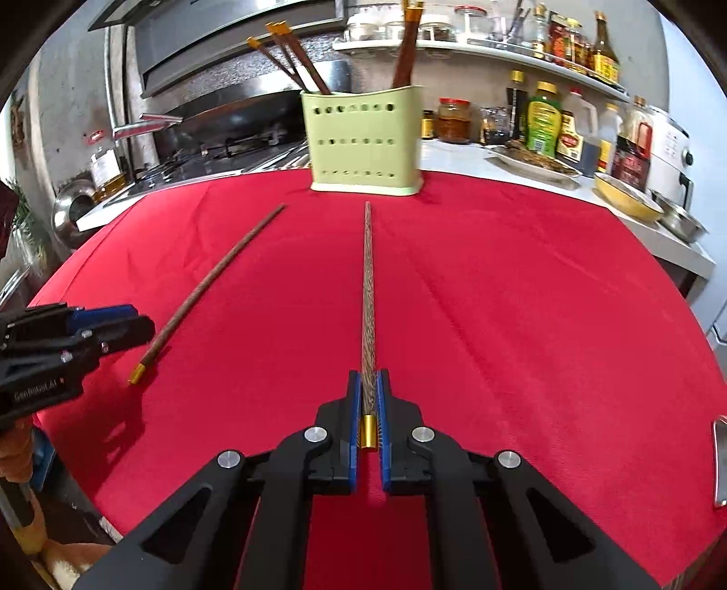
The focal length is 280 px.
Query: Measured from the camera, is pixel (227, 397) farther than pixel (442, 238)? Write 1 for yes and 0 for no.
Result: 0
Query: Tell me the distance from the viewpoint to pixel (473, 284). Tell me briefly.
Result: The photo places pixel (473, 284) at a depth of 0.187 meters.
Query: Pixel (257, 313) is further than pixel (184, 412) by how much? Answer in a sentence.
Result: How much farther pixel (257, 313) is than pixel (184, 412) from the camera: 0.053 meters.
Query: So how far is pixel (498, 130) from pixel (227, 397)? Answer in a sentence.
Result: The actual distance between pixel (498, 130) and pixel (227, 397) is close to 0.812 meters.
